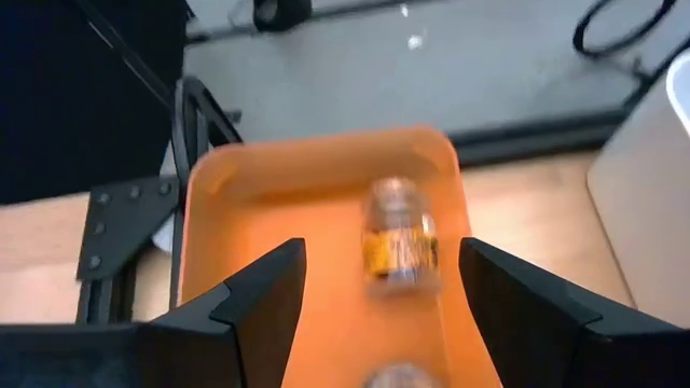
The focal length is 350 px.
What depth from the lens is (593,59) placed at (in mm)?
1210

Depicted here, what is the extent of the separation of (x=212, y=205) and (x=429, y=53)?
51.07 inches

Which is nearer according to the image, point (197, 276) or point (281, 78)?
point (197, 276)

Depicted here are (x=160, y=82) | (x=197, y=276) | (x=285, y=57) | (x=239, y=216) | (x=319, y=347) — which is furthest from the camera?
(x=285, y=57)

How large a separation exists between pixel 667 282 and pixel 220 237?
0.23 meters

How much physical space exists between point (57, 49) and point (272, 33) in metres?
0.78

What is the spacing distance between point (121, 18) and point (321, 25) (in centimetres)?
70.5

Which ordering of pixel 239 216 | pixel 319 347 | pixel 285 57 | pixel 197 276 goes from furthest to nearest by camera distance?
pixel 285 57 → pixel 239 216 → pixel 319 347 → pixel 197 276

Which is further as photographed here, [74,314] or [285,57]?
[285,57]

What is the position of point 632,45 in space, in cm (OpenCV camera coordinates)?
(99.5, -53.1, 121.0)

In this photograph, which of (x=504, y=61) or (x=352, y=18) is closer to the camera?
(x=504, y=61)

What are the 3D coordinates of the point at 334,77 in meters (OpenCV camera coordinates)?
(-0.049, -0.452, 1.310)

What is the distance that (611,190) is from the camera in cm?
19.4

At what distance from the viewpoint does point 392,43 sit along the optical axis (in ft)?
4.40

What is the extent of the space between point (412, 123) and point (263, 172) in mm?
1057

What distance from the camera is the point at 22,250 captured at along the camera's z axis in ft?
0.79

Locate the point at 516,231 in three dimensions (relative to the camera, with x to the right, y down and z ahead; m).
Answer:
(0.102, 0.020, 0.211)

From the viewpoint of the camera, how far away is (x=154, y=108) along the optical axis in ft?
3.96

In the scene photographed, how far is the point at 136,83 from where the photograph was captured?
3.665 feet

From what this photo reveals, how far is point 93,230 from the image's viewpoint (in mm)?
209

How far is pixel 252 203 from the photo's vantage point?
220 millimetres

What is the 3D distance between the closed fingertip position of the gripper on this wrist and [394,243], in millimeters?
55

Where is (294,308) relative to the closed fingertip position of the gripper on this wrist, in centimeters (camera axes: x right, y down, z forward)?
(-2.4, 1.1, -1.6)

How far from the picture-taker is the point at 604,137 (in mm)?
210

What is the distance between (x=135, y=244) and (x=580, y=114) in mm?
282

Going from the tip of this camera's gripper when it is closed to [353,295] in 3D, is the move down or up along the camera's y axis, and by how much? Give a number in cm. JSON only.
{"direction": "down", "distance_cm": 3.9}

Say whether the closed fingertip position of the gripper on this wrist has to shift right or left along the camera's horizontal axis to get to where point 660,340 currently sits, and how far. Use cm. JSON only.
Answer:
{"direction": "right", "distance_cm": 3.0}
